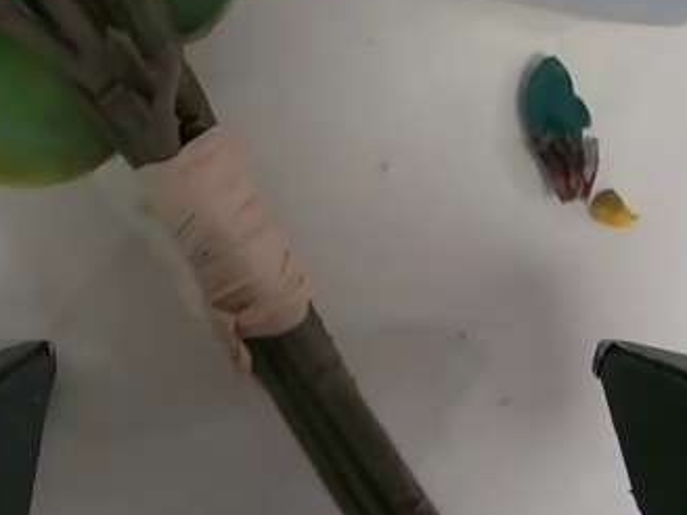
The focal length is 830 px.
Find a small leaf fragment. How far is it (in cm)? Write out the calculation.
Position in the image: (553, 151)
Edge pixels: (535, 60), (582, 201)
Size in pixels = √((582 − 535)² + (201 − 60)²) = 149 px
Real size ≈ 2.4 cm
Depth = focal length × real size ÷ size in pixels = 830 × 2.4 ÷ 149 = 13.4 cm
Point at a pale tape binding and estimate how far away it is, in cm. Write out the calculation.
Position in the image: (227, 245)
Edge pixels: (178, 155), (281, 332)
Size in pixels = √((281 − 178)² + (332 − 155)²) = 205 px
Real size ≈ 2.5 cm
Depth = focal length × real size ÷ size in pixels = 830 × 2.5 ÷ 205 = 10.1 cm
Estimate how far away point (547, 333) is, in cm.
13.1
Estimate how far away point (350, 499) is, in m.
0.106
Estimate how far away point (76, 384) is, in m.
0.116
